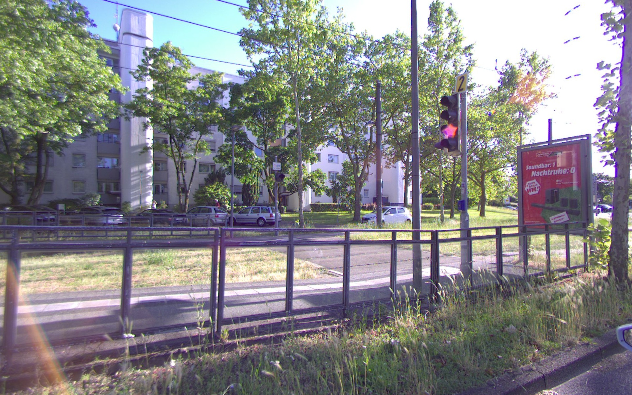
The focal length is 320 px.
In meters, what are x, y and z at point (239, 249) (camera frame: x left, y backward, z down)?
(2.34, -9.58, 1.41)

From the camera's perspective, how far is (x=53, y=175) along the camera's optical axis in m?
33.7

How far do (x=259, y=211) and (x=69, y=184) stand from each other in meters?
24.9

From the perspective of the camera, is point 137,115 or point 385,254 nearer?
point 385,254

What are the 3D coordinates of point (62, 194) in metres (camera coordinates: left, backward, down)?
(26.93, -34.11, -0.57)

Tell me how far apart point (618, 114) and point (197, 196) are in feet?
126

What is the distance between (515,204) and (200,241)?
9551mm

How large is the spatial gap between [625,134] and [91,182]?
42536 mm

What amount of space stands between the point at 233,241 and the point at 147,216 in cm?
350

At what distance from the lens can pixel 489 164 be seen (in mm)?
41745

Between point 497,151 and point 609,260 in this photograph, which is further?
point 497,151

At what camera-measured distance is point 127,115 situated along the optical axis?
3184 cm

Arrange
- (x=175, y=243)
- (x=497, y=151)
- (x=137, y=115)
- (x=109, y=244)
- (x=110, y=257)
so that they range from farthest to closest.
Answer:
(x=497, y=151) → (x=137, y=115) → (x=175, y=243) → (x=109, y=244) → (x=110, y=257)

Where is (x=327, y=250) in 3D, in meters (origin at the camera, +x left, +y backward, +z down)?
(-0.27, -9.51, 1.43)

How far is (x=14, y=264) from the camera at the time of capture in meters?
7.35

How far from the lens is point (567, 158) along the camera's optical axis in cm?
680

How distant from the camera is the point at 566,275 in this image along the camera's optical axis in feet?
19.1

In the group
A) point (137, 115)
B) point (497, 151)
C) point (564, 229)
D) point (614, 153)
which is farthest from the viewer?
point (497, 151)

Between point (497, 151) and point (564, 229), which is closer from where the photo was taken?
point (564, 229)

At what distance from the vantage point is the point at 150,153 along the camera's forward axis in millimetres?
35559

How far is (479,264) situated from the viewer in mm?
7085

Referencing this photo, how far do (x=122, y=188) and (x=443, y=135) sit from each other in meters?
35.8

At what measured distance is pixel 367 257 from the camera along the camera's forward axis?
27.0 ft
